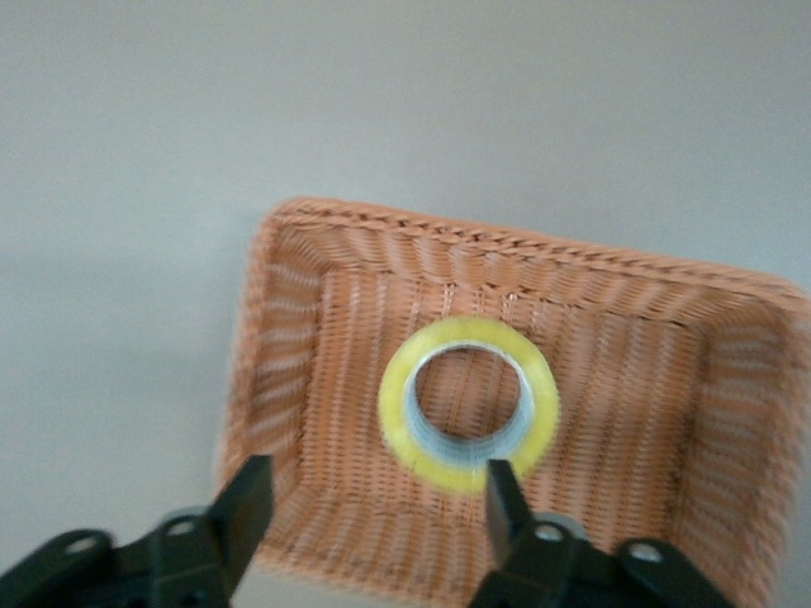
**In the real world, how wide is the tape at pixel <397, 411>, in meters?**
0.111m.

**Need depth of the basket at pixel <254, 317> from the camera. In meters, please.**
0.317m.

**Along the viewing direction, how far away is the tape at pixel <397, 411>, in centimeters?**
31.1cm.

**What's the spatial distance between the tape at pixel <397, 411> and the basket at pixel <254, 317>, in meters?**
0.110m.

